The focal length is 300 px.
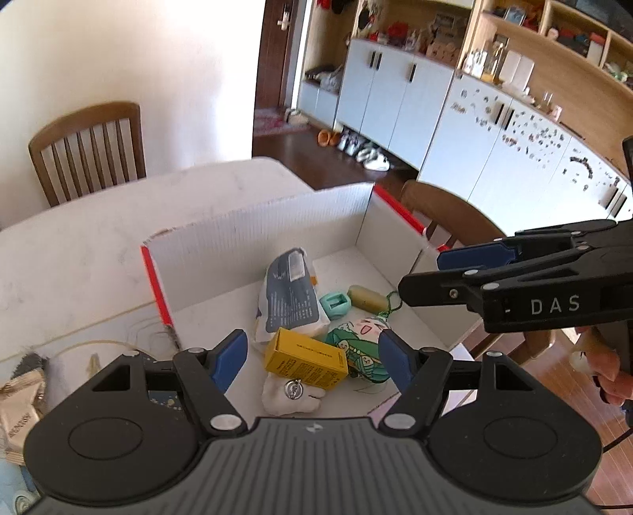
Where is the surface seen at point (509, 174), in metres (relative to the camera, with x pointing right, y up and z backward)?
(1.162, 0.531, -1.425)

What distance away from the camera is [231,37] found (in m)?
0.894

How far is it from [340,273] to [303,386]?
17.6 cm

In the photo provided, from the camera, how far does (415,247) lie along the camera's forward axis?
1.097ft

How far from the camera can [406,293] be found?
0.176 metres

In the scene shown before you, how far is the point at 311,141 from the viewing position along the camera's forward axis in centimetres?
251.5

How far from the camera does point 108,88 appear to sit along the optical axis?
0.749m

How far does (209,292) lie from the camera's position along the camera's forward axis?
0.326 m

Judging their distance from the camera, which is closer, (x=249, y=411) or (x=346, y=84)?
(x=249, y=411)

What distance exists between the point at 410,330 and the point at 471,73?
185.6 centimetres

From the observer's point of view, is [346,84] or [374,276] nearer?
[374,276]

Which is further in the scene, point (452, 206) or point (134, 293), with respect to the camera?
point (452, 206)

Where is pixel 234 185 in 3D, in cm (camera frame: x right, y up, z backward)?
(-14.4, 14.0, -50.7)

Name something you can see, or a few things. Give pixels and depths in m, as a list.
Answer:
- yellow carton [305, 359]: 0.246 m
- box [257, 230]: 0.312 m
- pouch [291, 301]: 0.294 m

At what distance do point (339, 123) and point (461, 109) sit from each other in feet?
4.113

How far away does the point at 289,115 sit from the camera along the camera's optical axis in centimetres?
268.3

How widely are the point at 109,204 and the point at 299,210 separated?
0.360 metres

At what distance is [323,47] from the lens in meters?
2.459
